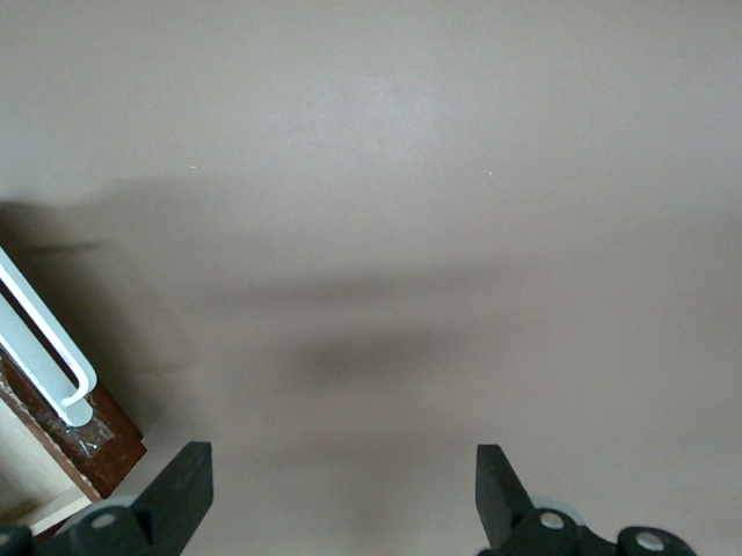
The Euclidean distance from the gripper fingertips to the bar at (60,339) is thirty-five centimetres.
